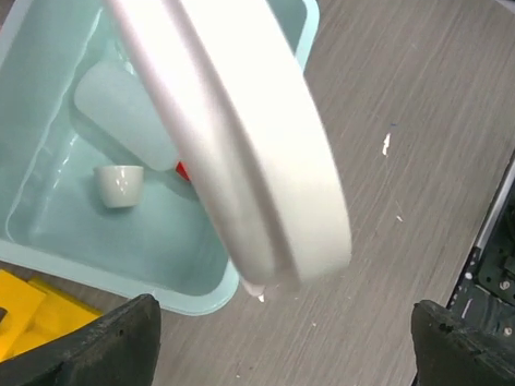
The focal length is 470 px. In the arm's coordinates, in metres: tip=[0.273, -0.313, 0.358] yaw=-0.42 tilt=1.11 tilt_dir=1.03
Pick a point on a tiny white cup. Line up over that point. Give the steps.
Tiny white cup: at (120, 179)
Where the gripper would land: (211, 339)
Gap right in the image ≈ -0.093 m
Gap up in the image ≈ 0.145 m
Image right, in the arm's axes = (cos(yaw), sin(yaw)) = (cos(-0.42), sin(-0.42)) = (0.913, -0.408)
Image up, in the arm's axes = (-sin(yaw), cos(yaw)) = (0.408, 0.913)
Move = gap right * image right + gap up * image up = -0.093 * (0.913, -0.408) + 0.145 * (0.408, 0.913) = (-0.026, 0.170) m
Target = tip + move = (0.273, -0.313) + (-0.026, 0.170) = (0.247, -0.143) m
Length of the move = sqrt((-0.026)^2 + 0.170^2) = 0.172 m
Lined up to begin with (within 0.02 m)? 0.172 >= 0.02, so no
